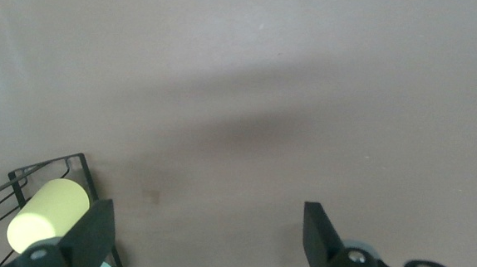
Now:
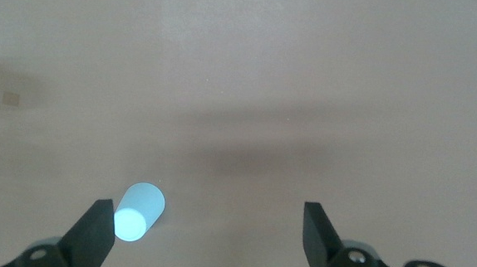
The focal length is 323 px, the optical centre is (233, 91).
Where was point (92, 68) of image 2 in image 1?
[238, 156]
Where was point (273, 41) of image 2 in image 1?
[440, 109]
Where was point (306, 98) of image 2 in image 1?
out of view
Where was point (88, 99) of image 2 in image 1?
[236, 189]
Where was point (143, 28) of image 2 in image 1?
[293, 109]
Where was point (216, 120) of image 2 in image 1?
[379, 199]
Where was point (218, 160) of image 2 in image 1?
[383, 240]
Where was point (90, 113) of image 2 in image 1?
[239, 203]
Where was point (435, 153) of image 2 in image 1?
out of view
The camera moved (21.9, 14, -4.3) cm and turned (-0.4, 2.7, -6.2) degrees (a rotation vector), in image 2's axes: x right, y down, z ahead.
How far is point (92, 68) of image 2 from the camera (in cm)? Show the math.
In image 1: (238, 156)
Lens distortion: small
Without the rotation = (238, 156) rotated by (0.4, -2.7, 6.2) degrees = (216, 153)
Parallax in x = 216 - 92 = 124 px
Pixels from centre = 216 - 233 = -17 px
Depth = (focal length * move right - pixels from centre * move ahead) / parallax = (323 * 21.9 - (-17) * (-4.3)) / 124 = (7073.7 - 73.1) / 124 = 7000.6 / 124 = 56.5 cm
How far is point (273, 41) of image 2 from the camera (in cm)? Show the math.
In image 1: (440, 109)
Lens distortion: small
Without the rotation = (440, 109) rotated by (0.4, -2.7, 6.2) degrees = (416, 127)
Parallax in x = 416 - 273 = 143 px
Pixels from centre = 416 - 233 = 183 px
Depth = (focal length * move right - pixels from centre * move ahead) / parallax = (323 * 21.9 - 183 * (-4.3)) / 143 = (7073.7 - (-786.9)) / 143 = 7860.6 / 143 = 55.0 cm
